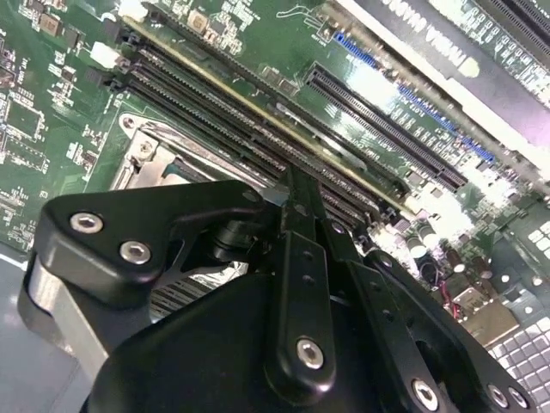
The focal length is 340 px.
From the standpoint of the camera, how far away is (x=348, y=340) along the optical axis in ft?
0.271

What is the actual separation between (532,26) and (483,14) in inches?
0.70

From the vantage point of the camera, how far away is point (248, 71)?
14.9 cm

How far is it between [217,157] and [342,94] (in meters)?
0.067

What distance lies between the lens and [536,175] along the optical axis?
9.2 centimetres

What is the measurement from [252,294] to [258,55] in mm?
107

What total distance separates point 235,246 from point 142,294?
0.044 meters

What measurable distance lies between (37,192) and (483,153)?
0.235 m

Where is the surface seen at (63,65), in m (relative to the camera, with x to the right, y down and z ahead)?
(-0.096, -0.063, 0.153)

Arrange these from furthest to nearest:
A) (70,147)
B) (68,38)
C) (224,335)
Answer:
(70,147) > (68,38) > (224,335)

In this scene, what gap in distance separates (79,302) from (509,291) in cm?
19.4

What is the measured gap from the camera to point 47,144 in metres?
0.174

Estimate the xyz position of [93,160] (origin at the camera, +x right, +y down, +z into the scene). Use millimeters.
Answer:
(-94, -23, 177)

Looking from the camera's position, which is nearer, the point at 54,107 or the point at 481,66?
the point at 481,66

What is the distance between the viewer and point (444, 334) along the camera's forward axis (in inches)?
3.78

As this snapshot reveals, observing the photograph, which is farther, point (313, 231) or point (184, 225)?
point (313, 231)

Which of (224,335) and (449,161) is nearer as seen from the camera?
(224,335)

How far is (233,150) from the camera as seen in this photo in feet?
0.546

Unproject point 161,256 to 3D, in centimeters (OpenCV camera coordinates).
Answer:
(-2.5, 1.2, 7.6)

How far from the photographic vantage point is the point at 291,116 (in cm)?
15.8

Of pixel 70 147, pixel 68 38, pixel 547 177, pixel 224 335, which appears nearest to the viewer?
pixel 224 335

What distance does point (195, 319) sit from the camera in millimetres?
69

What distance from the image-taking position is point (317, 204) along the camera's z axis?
0.142m
